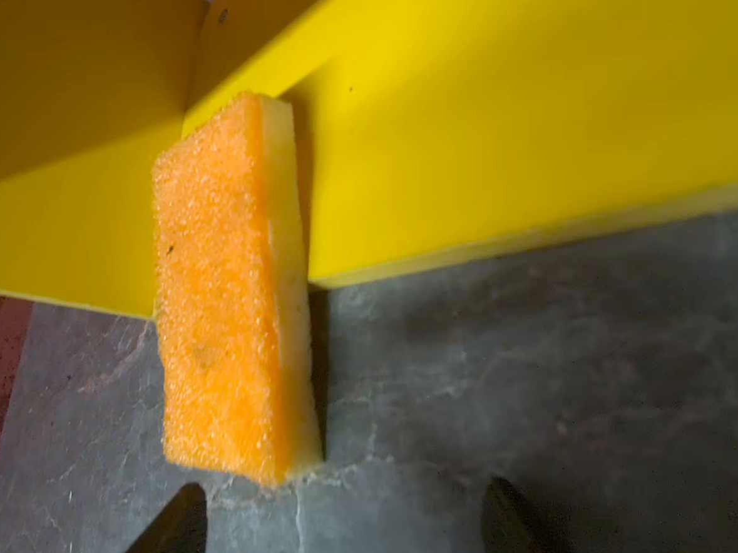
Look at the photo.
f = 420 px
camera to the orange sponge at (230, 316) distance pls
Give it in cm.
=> 13.7 cm
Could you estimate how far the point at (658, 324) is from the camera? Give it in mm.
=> 89 mm
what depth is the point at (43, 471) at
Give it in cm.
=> 30.3 cm
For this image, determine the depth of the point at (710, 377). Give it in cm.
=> 8.3 cm
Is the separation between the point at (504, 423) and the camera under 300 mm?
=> yes
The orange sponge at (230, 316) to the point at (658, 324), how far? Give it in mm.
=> 114 mm
